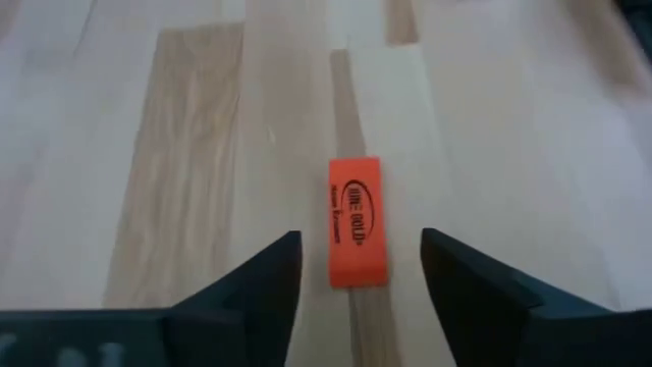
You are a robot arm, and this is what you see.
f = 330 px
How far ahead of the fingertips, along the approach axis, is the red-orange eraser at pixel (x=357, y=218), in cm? 1.4cm more.
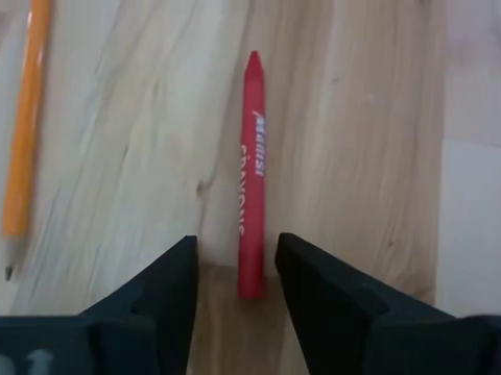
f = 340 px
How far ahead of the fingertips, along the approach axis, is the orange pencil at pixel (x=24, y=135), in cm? 1.9cm more.
